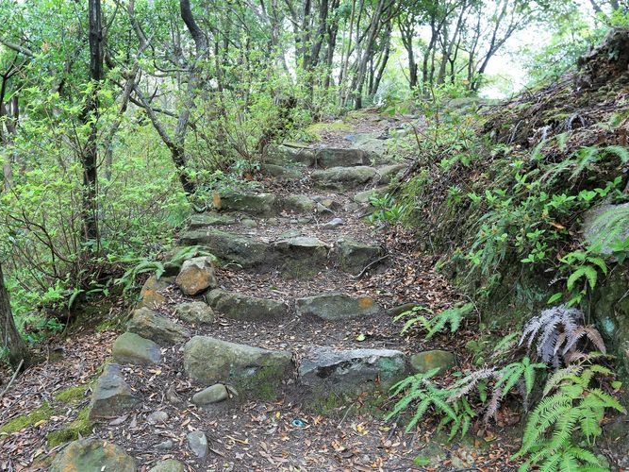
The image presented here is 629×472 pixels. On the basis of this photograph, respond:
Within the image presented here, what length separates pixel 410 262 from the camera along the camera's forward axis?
509cm

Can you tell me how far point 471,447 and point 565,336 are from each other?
0.97 metres

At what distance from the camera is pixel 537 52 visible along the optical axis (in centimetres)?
2057

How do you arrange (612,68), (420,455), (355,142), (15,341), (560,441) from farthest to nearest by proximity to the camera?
(355,142) > (612,68) > (15,341) > (420,455) > (560,441)

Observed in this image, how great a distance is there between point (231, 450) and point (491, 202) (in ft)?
9.52

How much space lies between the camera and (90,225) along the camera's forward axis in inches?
193

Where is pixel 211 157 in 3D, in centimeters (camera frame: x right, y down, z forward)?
(-172, -131, 720)

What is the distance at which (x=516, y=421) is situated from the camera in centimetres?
297

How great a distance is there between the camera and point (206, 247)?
206 inches

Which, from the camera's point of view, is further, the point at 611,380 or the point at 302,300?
the point at 302,300

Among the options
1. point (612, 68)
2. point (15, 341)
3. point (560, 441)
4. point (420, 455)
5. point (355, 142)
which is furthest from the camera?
point (355, 142)

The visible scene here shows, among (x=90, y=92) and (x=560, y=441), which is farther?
(x=90, y=92)

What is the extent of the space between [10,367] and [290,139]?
239 inches

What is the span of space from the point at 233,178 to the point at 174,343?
11.1ft

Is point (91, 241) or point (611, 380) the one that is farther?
point (91, 241)

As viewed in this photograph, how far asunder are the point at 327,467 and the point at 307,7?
1334cm

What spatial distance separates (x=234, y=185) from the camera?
22.2 feet

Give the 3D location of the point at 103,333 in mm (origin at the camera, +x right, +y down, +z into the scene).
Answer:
(-2154, 995, 4372)

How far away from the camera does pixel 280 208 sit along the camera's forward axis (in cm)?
681

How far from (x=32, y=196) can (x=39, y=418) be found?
2.12 metres

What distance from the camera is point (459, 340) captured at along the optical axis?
12.4 feet

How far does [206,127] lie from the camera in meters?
7.01

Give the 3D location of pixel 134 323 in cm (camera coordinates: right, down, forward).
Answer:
(-167, 81, 399)
